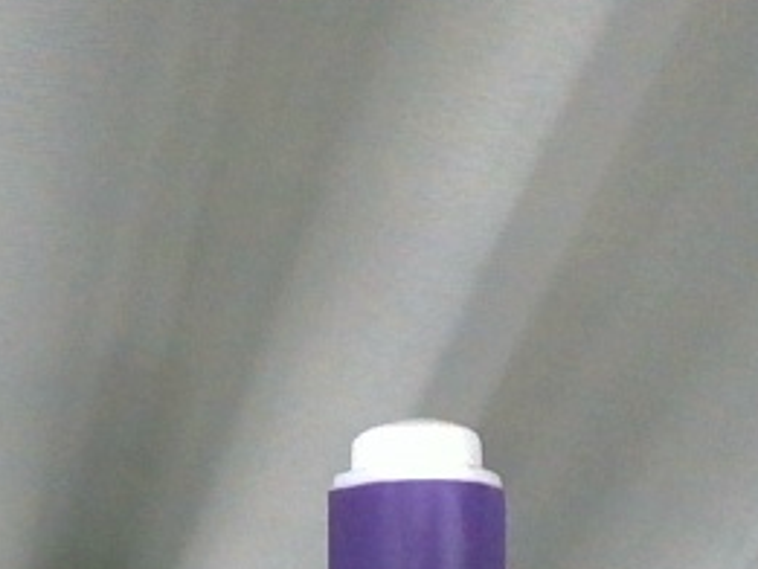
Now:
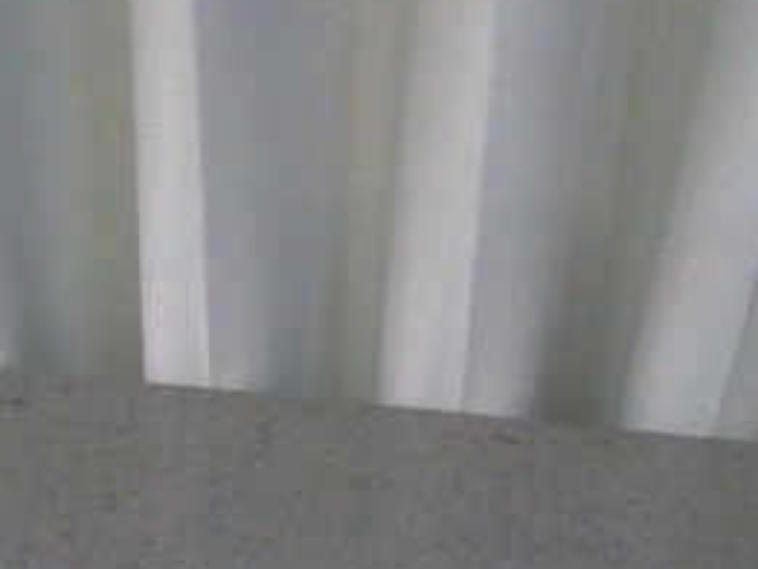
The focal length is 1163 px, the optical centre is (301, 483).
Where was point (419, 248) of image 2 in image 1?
out of view
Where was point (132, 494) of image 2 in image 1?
out of view
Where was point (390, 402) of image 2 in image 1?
out of view
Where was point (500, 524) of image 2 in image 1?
out of view
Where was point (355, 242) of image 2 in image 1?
out of view
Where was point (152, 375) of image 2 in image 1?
out of view
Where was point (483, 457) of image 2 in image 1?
out of view
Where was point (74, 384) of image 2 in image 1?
out of view
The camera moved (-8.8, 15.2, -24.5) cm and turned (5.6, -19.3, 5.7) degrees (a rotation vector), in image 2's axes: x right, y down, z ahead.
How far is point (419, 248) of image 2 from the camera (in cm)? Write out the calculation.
Match in image 1: out of view, so can't triangulate
Estimated depth ≈ 63.3 cm
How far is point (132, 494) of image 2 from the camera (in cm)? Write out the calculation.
Match in image 1: out of view, so can't triangulate
Estimated depth ≈ 59.6 cm
